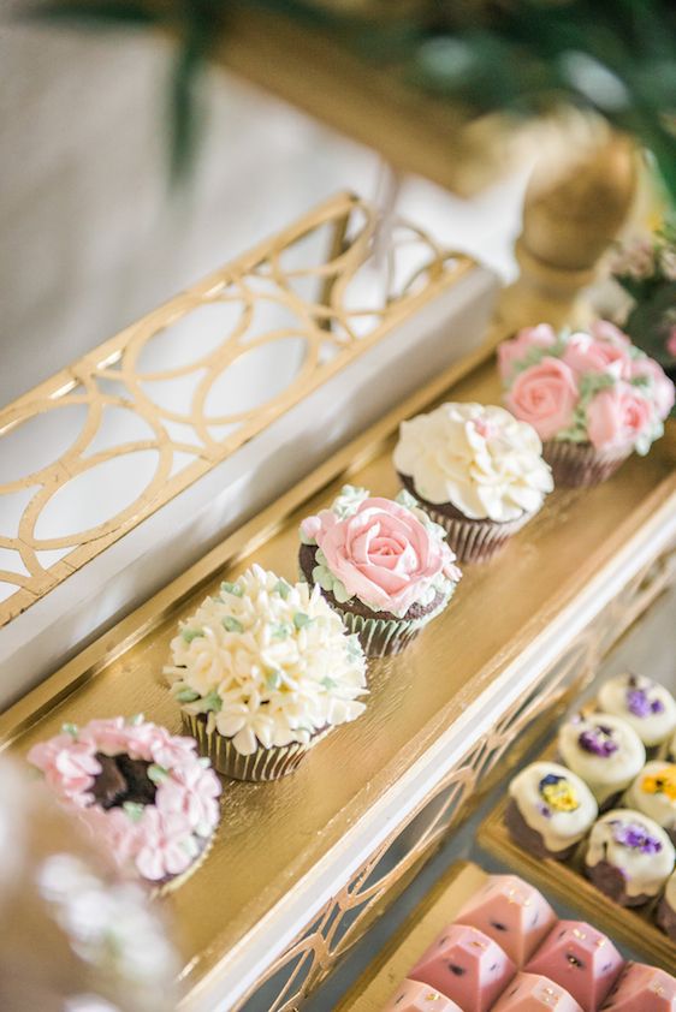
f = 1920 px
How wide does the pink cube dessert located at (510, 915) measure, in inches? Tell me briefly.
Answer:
About 1.3 inches, judging by the image.
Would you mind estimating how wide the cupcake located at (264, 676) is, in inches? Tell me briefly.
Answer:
2.9 inches wide.
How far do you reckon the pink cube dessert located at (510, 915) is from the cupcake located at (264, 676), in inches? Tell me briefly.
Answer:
Best guess: 5.8 inches.
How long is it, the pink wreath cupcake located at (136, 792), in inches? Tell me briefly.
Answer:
That's around 2.6 inches.
